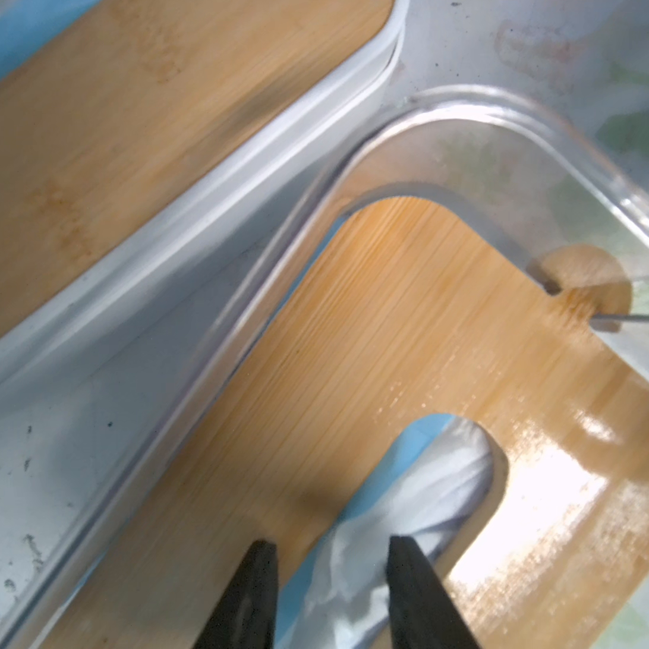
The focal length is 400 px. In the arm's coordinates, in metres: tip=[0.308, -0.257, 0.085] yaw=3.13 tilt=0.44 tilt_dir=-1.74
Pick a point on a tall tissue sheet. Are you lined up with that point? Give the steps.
Tall tissue sheet: at (352, 623)
Where the gripper would land: (333, 533)
Error right in the image ≈ 0.004 m
Error up in the image ≈ -0.021 m
Image right, in the arm's axes = (cos(yaw), sin(yaw)) = (cos(3.13), sin(3.13)) = (-1.000, 0.012)
Image up, in the arm's axes = (-sin(yaw), cos(yaw)) = (-0.012, -1.000)
Move = error right × image right + error up × image up = 0.004 × (-1.000, 0.012) + (-0.021) × (-0.012, -1.000) = (-0.004, 0.021) m
Target = tip + move = (0.308, -0.257) + (-0.004, 0.021) = (0.304, -0.236) m
Length of the move = √((-0.004)² + 0.021²) = 0.021 m
Lined up (within 0.02 m)? 0.021 ≥ 0.02, so no
